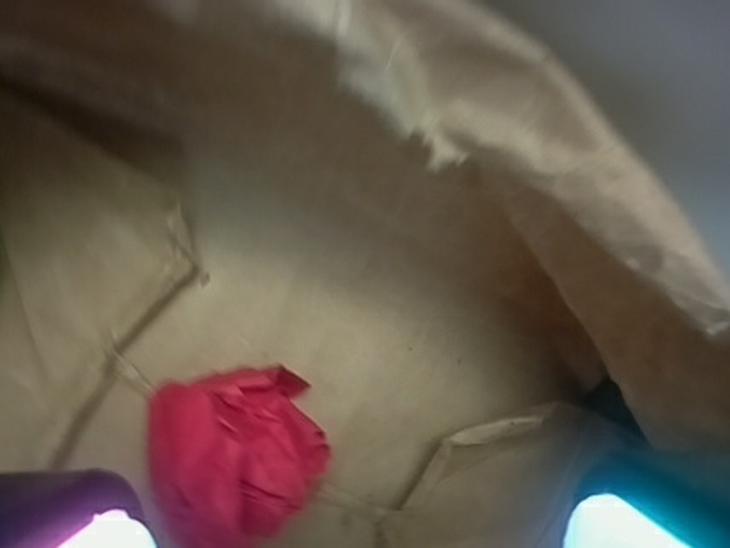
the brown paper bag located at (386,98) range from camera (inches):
3.6
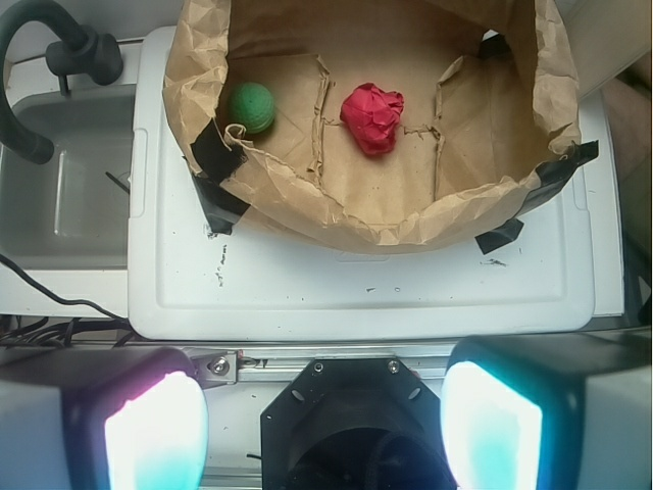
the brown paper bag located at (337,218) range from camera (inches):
6.4
